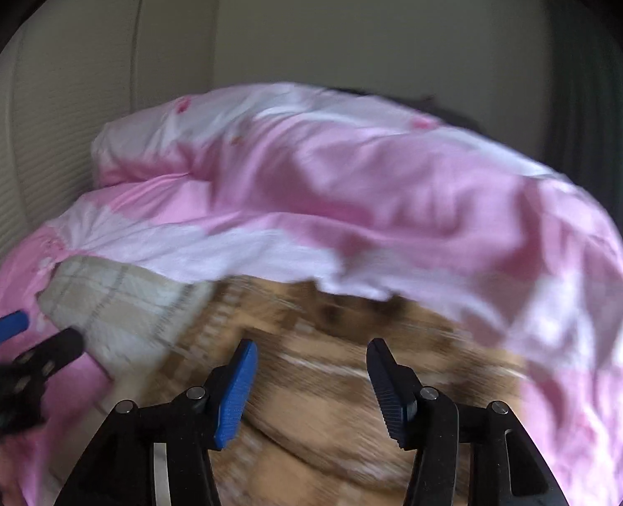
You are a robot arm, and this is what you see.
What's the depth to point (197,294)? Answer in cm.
Approximately 27.3 centimeters.

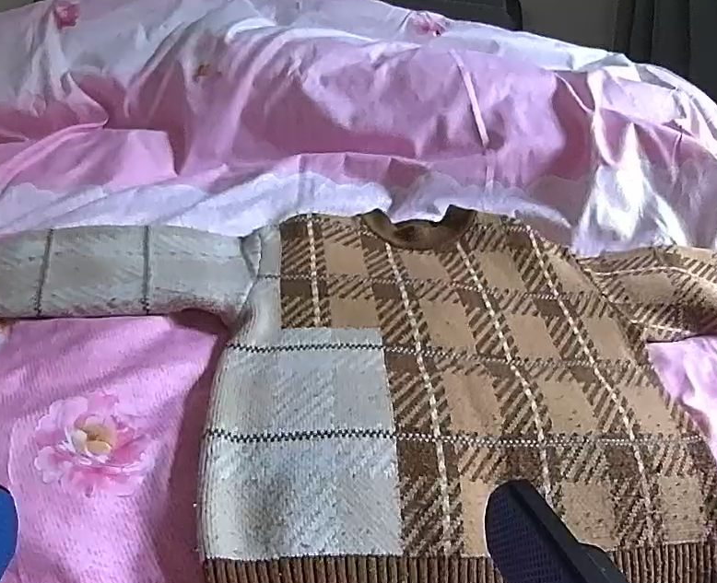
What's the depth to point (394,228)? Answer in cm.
Approximately 62.6 centimeters.

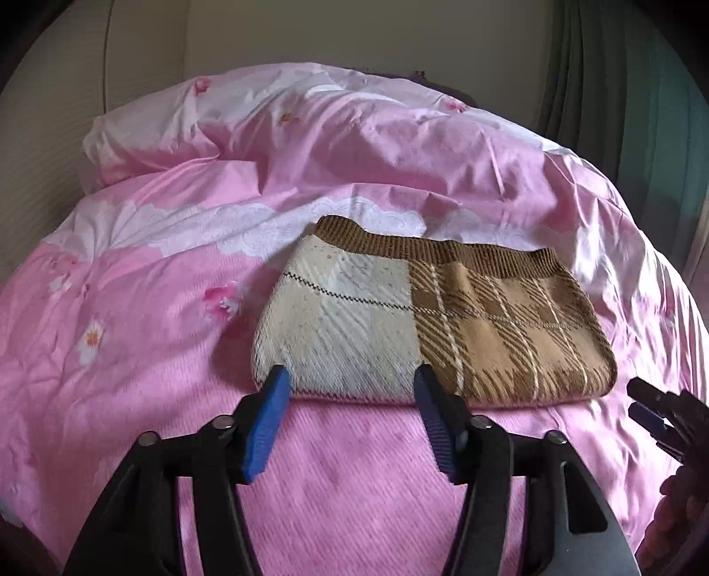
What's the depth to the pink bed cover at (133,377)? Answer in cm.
Approximately 16.9 centimeters.

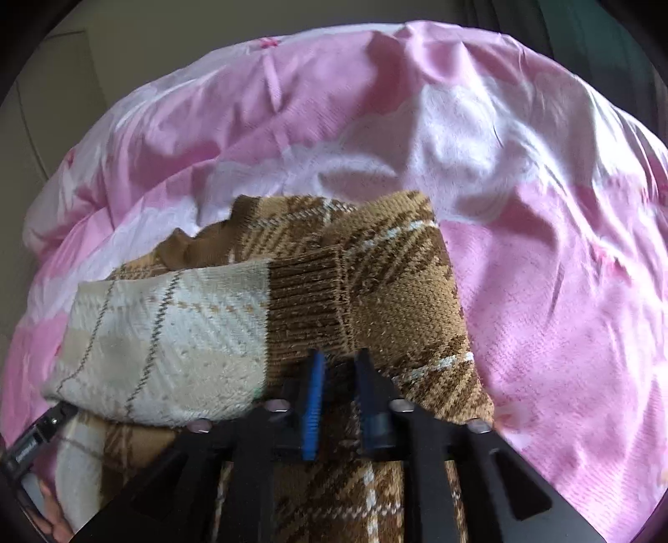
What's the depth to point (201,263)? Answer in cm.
Approximately 20.3 centimeters.

